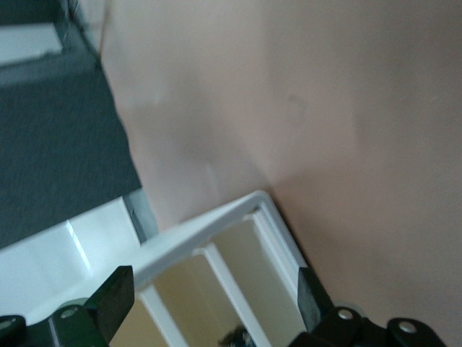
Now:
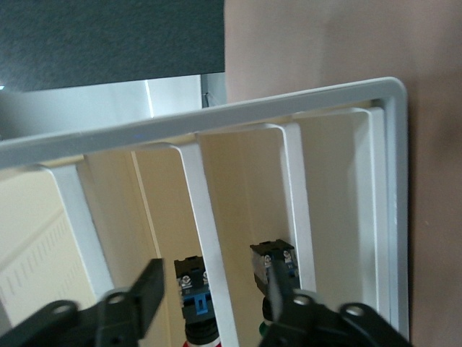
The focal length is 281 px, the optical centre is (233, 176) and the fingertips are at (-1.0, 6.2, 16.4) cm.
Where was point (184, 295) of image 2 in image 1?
out of view
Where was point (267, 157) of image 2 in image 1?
[203, 269]
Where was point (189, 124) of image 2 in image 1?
[142, 276]
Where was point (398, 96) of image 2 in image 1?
[265, 200]
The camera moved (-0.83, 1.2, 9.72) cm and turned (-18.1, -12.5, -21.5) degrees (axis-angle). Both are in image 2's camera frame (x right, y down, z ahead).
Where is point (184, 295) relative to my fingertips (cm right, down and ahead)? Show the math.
Match in image 1: out of view, so can't triangulate
Depth by eye ≈ 21.5 cm
Right of the camera = (x − centre x) × depth / focal length = (184 − 233) × 21.5 / 281 = -3.7 cm
Down from the camera = (y − centre y) × depth / focal length = (295 − 176) × 21.5 / 281 = 9.1 cm
From the fingertips = (right, down, depth) − fingertips = (-3.7, 9.1, 21.5) − (-1.0, 6.2, 16.4) = (-2.7, 2.9, 5.1) cm
If I closed now, would that point be between the fingertips? no
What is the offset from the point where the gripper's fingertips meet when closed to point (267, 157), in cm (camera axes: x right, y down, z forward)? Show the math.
Match in image 1: (203, 269)
Lens distortion: small
Without the rotation = (203, 269) rotated by (18.1, 12.5, 21.5) degrees = (249, 173)
Parallax in x = 249 − 267 = -18 px
Pixels from centre = 249 − 233 = 16 px
Depth = (focal length × move right − pixels from centre × move ahead) / parallax = (281 × (-0.83) − 16 × 9.72) / (-18) = (-233.23 − 155.52) / (-18) = -388.75 / (-18) = 21.6 cm
Right of the camera = (x − centre x) × depth / focal length = (267 − 233) × 21.6 / 281 = 2.6 cm
Down from the camera = (y − centre y) × depth / focal length = (157 − 176) × 21.6 / 281 = -1.5 cm
From the fingertips = (right, down, depth) − fingertips = (2.6, -1.5, 21.6) − (-1.0, 6.2, 16.4) = (3.6, -7.7, 5.2) cm
If I closed now, would that point be between the fingertips? no
